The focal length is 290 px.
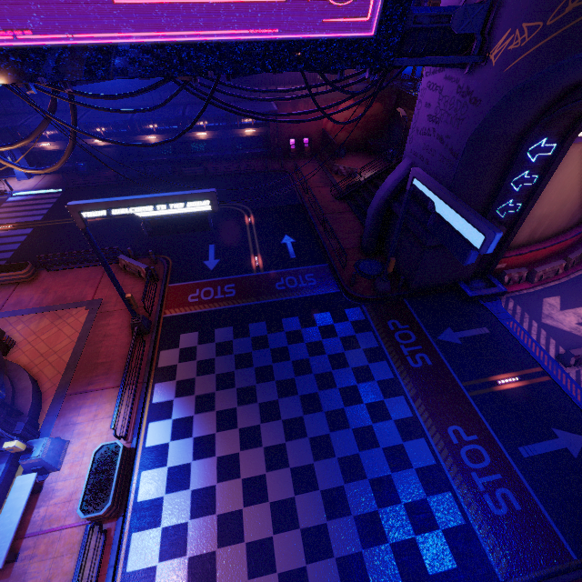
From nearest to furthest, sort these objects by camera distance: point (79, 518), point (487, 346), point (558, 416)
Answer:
point (79, 518) → point (558, 416) → point (487, 346)

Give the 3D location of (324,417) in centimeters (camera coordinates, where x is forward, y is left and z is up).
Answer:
(1230, -140, -536)

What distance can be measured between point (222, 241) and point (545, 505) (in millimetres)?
21284

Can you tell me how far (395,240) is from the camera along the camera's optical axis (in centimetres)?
1506

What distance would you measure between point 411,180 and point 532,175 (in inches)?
248

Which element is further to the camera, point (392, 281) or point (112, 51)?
point (392, 281)

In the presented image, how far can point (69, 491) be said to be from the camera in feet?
33.9

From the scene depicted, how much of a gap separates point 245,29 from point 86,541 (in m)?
15.7

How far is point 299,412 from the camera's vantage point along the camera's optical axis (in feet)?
41.0

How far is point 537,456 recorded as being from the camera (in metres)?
11.2

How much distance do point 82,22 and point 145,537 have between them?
15488mm

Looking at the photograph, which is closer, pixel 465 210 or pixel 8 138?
pixel 465 210

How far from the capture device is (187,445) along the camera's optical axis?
456 inches

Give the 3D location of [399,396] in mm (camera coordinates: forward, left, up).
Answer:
(12961, -4840, -4678)

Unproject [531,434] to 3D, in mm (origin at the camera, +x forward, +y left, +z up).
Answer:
(11750, -9712, -5783)

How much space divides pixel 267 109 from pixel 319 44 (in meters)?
19.6

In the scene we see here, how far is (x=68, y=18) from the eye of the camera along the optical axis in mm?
7754

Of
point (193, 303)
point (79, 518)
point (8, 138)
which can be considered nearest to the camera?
point (79, 518)

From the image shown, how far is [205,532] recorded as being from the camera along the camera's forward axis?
9648 mm

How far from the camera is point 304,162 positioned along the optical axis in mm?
32188

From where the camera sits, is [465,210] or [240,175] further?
[240,175]

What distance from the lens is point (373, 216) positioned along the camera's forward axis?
1803cm

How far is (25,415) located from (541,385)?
72.6ft
